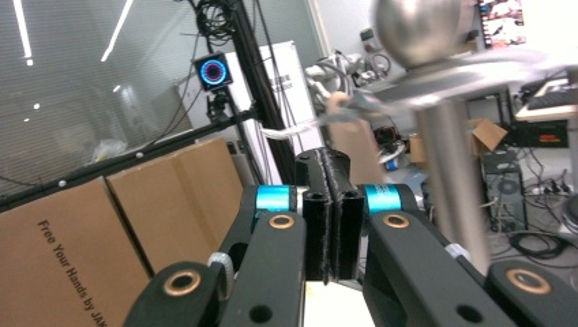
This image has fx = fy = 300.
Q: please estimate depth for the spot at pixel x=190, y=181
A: 1.89 m
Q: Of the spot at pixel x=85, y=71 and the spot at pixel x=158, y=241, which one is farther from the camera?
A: The spot at pixel x=85, y=71
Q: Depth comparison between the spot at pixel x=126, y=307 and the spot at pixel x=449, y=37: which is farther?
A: The spot at pixel x=126, y=307
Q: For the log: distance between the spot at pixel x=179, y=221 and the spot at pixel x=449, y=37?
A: 1.93 m
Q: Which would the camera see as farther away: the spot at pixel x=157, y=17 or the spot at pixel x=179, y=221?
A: The spot at pixel x=157, y=17
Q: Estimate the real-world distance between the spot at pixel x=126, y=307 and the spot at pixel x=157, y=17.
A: 2.34 m
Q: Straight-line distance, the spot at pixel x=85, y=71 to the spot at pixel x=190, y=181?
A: 1.34 m
